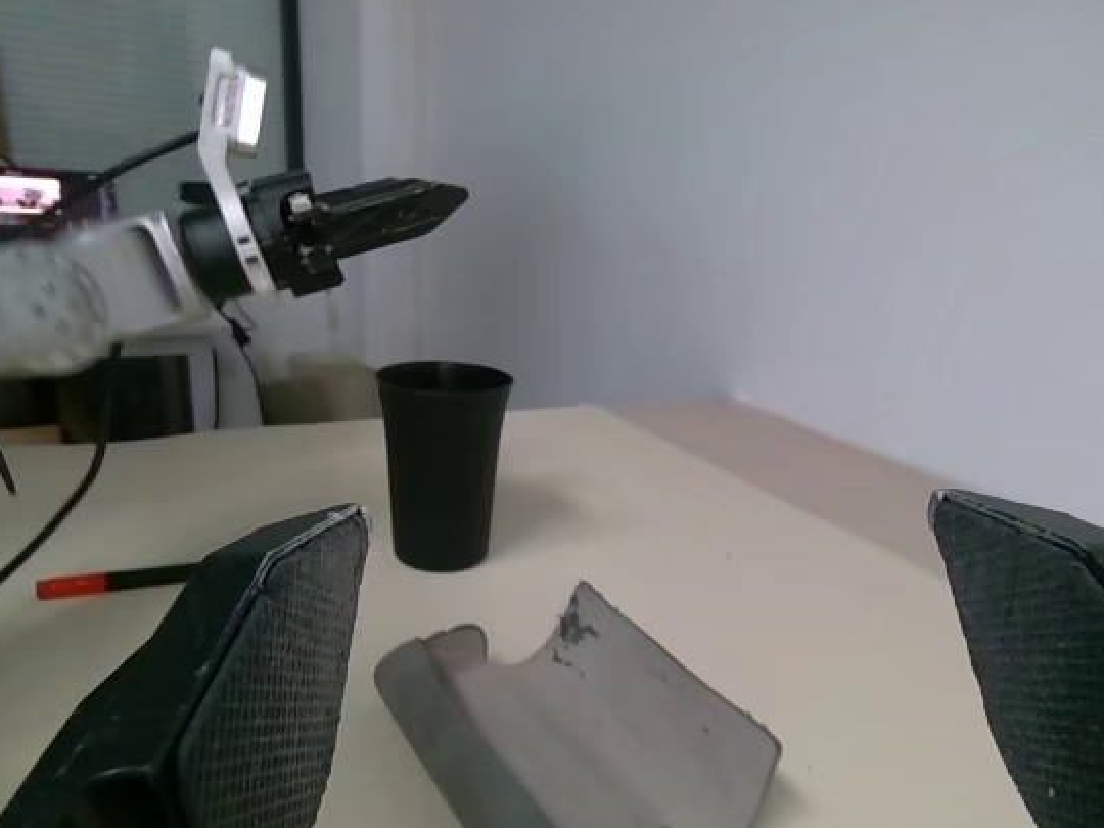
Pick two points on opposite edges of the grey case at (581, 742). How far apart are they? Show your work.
Real size ~ 11.2 cm
Opposite edges: (460, 820), (691, 673)
Size in the image = sqrt((691 - 460)**2 + (820 - 673)**2) = 274 px
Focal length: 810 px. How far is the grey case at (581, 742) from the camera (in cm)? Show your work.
Distance = focal length * real size / size in the image = 810 * 11.2 / 274 = 33.1 cm
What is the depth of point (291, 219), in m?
0.415
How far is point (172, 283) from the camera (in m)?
0.407
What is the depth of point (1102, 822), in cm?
6.9
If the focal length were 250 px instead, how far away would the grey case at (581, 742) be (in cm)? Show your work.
Distance = focal length * real size / size in the image = 250 * 11.2 / 274 = 10.2 cm
